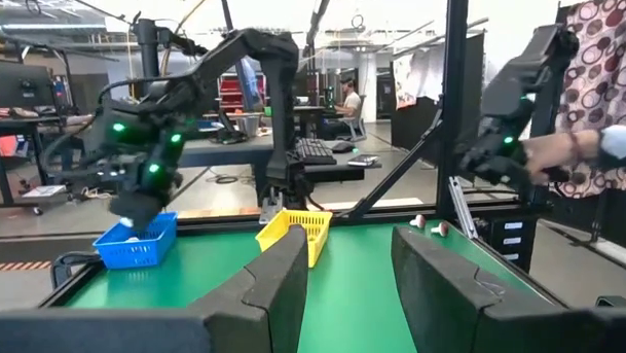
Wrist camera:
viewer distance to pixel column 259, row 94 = 47.9 in
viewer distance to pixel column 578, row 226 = 99.6 in
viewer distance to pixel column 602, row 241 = 93.6 in
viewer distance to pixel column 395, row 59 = 187.3 in
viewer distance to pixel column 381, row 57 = 188.1 in
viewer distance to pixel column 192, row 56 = 46.8 in
